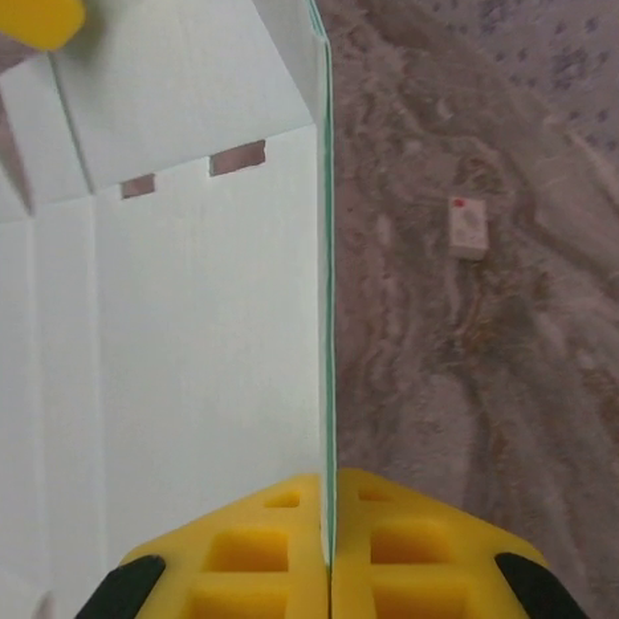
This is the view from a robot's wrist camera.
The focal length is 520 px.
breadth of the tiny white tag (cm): 3.1
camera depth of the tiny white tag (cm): 42.9
